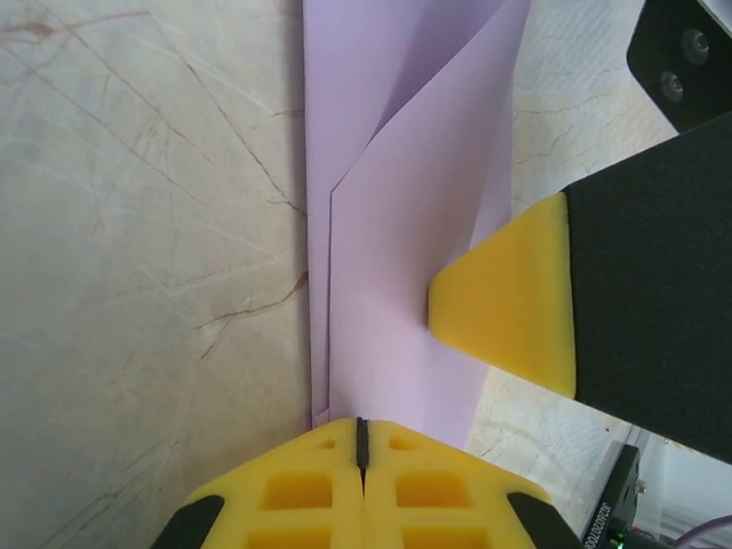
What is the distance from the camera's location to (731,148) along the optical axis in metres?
0.065

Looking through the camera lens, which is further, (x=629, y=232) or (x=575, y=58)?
(x=575, y=58)

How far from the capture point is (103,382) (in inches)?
2.47

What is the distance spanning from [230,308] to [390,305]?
0.139 ft

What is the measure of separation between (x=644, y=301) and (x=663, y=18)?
103 mm

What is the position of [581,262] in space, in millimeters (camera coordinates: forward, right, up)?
(76, 38, 2)

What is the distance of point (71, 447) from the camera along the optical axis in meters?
0.061

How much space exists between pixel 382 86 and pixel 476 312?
5.3 cm

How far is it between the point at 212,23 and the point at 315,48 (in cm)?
2.0

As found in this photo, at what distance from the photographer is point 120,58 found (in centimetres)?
6.0

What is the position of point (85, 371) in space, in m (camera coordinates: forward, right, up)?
(0.061, -0.037, -0.013)

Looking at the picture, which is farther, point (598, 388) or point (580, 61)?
point (580, 61)

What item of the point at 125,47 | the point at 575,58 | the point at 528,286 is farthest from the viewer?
the point at 575,58

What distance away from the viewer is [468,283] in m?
0.096

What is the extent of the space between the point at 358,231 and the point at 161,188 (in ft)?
0.139

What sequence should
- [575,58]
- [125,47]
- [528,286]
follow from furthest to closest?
[575,58], [528,286], [125,47]

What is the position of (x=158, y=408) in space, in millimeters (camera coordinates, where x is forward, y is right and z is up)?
(69, -31, -21)

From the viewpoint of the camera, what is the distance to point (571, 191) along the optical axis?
0.259ft

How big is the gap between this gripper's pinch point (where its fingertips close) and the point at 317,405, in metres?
0.013

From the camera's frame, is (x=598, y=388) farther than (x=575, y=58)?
No

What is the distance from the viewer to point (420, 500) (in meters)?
0.072

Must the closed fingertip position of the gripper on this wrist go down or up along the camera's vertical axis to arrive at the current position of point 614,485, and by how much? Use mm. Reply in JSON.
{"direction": "down", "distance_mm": 117}

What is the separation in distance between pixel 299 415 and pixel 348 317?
0.074ft

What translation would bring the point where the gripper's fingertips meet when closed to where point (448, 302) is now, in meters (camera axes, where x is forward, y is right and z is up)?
(0.010, 0.020, 0.029)

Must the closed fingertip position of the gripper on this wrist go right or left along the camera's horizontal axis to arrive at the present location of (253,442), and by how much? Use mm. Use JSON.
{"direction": "left", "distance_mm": 21}

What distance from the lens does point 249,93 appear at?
0.248 feet

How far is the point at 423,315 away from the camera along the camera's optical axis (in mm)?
117
